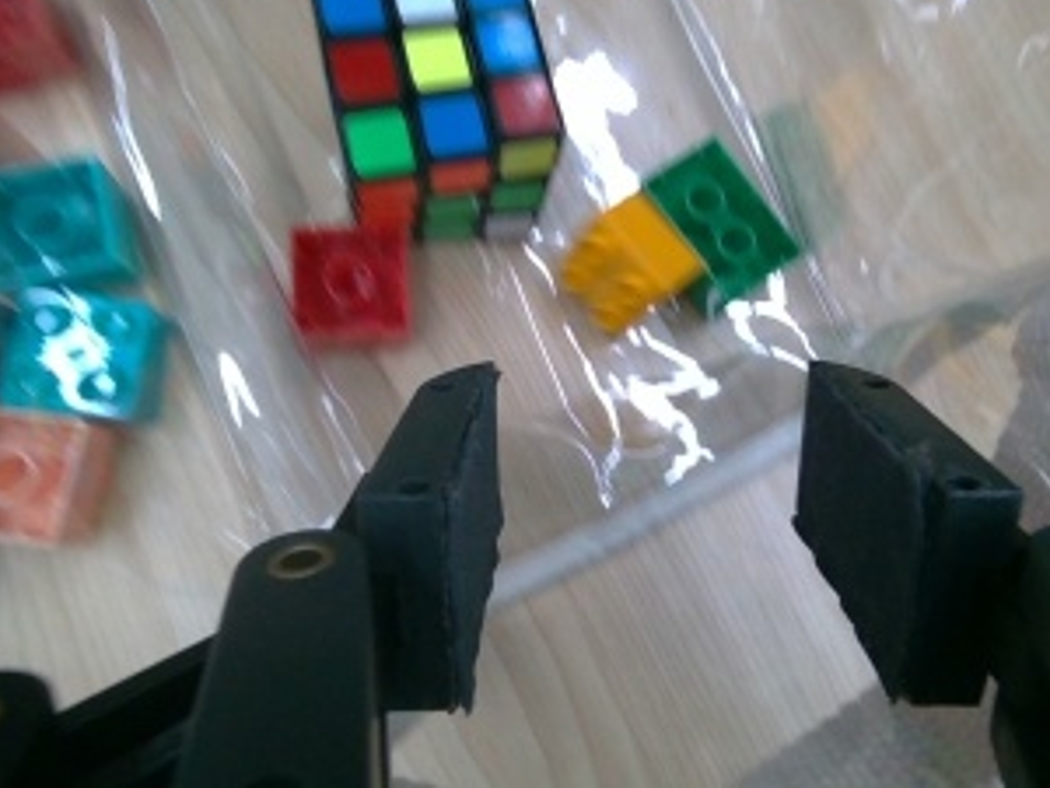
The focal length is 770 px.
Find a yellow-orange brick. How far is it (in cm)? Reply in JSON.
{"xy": [635, 260], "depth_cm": 21.9}
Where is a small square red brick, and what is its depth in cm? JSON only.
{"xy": [355, 281], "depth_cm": 21.4}
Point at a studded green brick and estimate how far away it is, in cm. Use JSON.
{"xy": [722, 211], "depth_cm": 23.6}
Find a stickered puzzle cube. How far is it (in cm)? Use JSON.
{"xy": [435, 96], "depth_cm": 18.9}
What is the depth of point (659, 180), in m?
0.23
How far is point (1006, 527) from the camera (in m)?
0.07
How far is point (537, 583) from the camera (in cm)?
22.4
